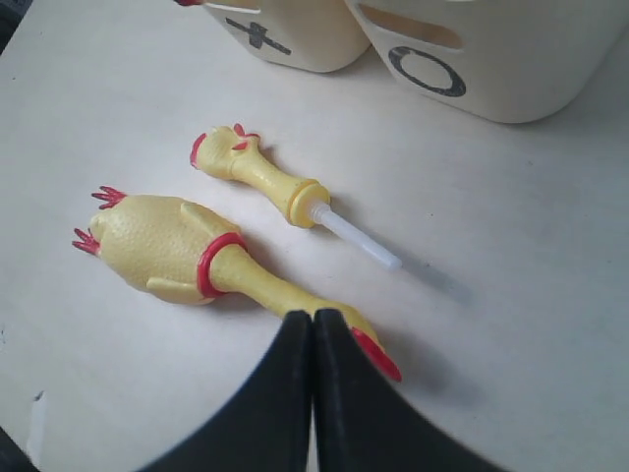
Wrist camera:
the spot at (271,110) camera distance = 47.0 cm
depth at the spot at (560,367) = 29.0 cm
farther of the spot at (108,402) and the spot at (355,320) = the spot at (108,402)
which farther the spot at (134,172) or the spot at (294,208) = the spot at (134,172)
the spot at (560,367) distance from the spot at (230,62) = 41.7 cm
viewer distance to the spot at (230,62) = 52.2 cm
the spot at (271,110) → the spot at (134,172) length = 17.4 cm
